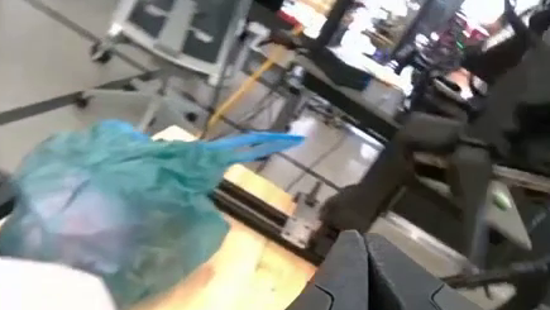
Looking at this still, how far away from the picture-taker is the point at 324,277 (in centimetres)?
7.4

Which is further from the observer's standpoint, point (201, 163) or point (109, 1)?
point (109, 1)

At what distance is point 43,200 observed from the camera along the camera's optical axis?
484 millimetres

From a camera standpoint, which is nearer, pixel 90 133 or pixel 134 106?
pixel 90 133

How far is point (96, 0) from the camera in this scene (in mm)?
3561

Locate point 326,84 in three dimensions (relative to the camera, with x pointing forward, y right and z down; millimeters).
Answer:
(1047, 134, -179)

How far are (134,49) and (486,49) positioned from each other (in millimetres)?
3018

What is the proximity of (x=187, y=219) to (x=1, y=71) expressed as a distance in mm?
2136

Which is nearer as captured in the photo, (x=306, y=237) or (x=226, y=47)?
(x=306, y=237)

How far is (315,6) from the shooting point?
7.277 ft

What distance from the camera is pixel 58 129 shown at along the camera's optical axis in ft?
6.712

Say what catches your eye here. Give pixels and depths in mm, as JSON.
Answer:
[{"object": "teal-green bag", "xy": [123, 196], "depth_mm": 494}]

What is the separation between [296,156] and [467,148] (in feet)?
8.526

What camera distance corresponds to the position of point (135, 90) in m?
2.652

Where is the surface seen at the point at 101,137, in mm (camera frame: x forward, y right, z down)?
(582, -228, -22)

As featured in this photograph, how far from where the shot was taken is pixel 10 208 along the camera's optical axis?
0.852 metres

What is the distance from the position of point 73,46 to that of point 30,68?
0.485 m

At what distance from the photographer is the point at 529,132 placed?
0.776 feet
